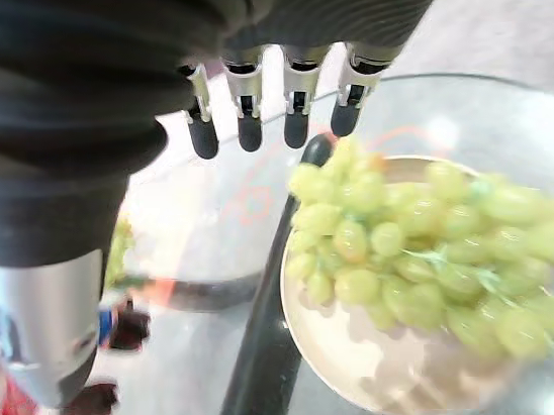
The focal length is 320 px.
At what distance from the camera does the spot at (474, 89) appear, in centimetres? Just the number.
30.4

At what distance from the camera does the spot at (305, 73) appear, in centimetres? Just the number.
15.2

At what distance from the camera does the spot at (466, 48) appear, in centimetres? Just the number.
75.8

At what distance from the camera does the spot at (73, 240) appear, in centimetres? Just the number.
6.5

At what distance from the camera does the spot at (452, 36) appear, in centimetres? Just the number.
79.1

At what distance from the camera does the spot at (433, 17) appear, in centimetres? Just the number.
84.9

